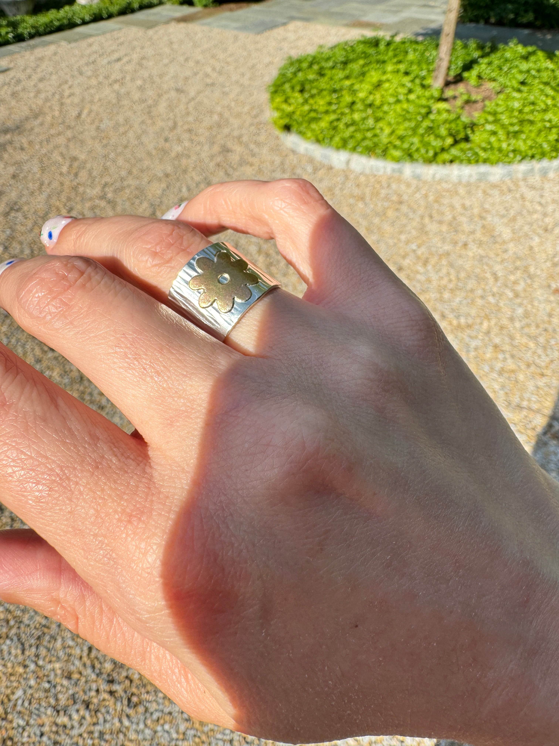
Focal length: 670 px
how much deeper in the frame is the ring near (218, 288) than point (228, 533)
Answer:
About 2.2 centimeters.
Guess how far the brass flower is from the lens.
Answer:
About 13.0 centimeters.
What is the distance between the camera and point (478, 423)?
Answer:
About 13.6 centimeters.
